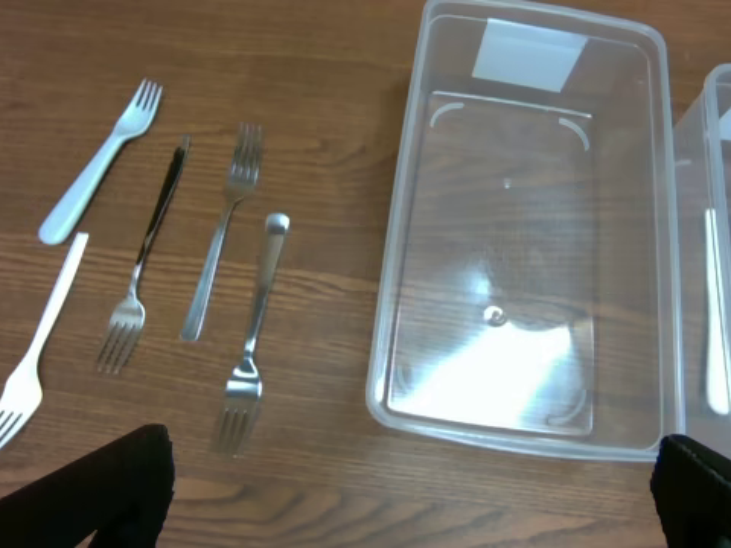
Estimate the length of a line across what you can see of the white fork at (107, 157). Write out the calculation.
Physical size ≈ 16.2 cm
Opposite edges: (47, 243), (158, 86)
Size in pixels = √((158 − 47)² + (243 − 86)²) = 192 px
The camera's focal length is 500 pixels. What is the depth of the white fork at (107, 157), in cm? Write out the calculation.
Depth = focal length × physical size / size in pixels = 500 × 16.2 / 192 = 42.2 cm
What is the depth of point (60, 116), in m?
0.419
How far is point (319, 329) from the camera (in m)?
0.379
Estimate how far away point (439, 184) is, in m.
0.428
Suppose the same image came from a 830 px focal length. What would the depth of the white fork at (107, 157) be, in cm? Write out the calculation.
Depth = focal length × physical size / size in pixels = 830 × 16.2 / 192 = 70.0 cm
